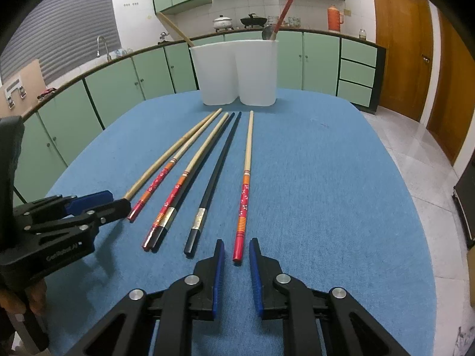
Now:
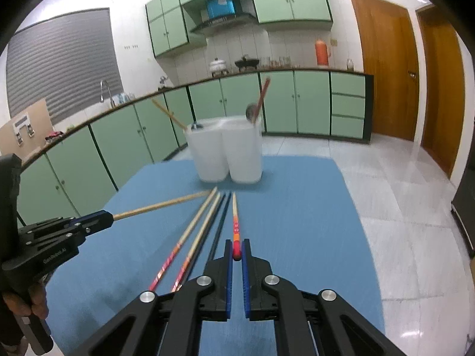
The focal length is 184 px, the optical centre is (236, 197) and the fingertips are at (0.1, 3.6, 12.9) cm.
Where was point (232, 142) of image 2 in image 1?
[245, 57]
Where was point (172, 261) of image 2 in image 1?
[162, 179]
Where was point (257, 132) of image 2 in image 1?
[275, 51]
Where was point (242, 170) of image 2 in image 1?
[254, 93]
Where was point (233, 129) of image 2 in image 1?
[247, 43]
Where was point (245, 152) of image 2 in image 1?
[260, 70]
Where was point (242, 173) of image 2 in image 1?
[254, 97]
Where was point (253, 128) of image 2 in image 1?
[271, 45]
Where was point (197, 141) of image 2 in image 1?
[203, 57]
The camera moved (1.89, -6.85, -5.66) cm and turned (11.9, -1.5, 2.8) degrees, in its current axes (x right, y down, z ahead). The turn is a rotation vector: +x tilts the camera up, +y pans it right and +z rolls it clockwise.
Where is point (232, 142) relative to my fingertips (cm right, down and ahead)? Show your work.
In image 1: (245, 57)
Lens distortion: too large to triangulate
Depth by eye ≈ 32.7 cm
Right of the camera ≈ -0.8 cm
Down from the camera ≈ -10.1 cm
From the fingertips = (right, down, depth) - fingertips = (-0.8, -10.1, 32.7) - (0.1, 3.6, 12.9) = (-0.9, -13.7, 19.8) cm
Between the fingers? no
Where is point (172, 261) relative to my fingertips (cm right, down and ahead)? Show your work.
In image 1: (162, 179)
Lens distortion: too large to triangulate
Depth by eye ≈ 24.7 cm
Right of the camera ≈ -9.4 cm
Down from the camera ≈ 9.3 cm
From the fingertips = (right, down, depth) - fingertips = (-9.4, 9.3, 24.7) - (0.1, 3.6, 12.9) = (-9.5, 5.7, 11.8) cm
Between the fingers? no
